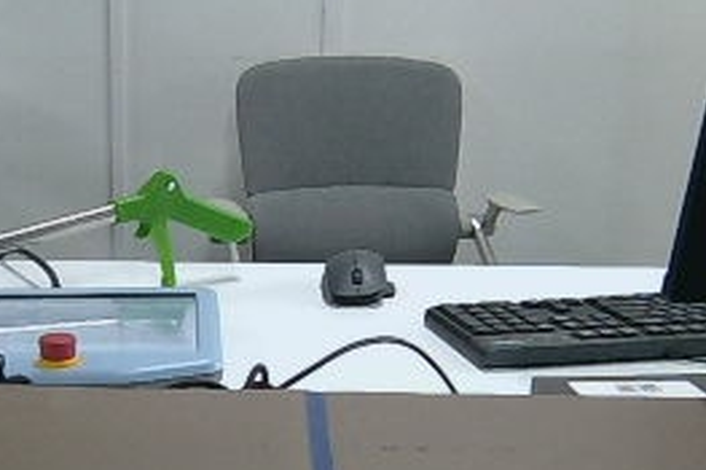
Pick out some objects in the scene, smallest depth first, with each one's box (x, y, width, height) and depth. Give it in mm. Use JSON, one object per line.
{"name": "red button", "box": [38, 330, 40, 35], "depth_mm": 920}
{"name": "black computer mouse", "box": [322, 250, 73, 56], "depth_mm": 1211}
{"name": "gray office chair", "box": [236, 56, 301, 207], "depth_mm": 2374}

